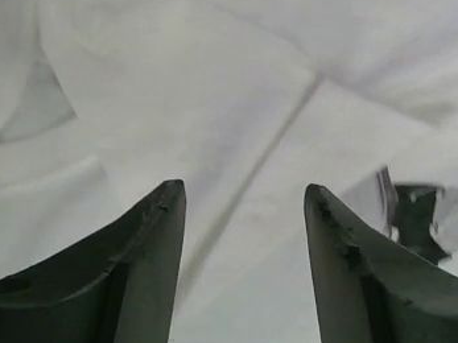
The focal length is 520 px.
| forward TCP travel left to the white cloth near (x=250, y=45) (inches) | 5.8 |
